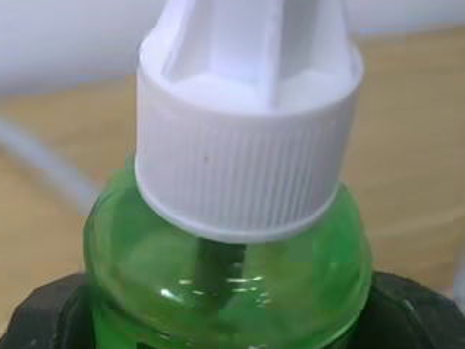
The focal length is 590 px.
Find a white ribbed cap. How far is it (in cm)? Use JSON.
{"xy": [251, 69], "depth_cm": 5.9}
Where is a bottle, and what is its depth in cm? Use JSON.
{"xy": [228, 252], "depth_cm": 7.2}
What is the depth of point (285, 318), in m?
0.076
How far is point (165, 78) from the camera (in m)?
0.061
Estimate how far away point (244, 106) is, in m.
0.059
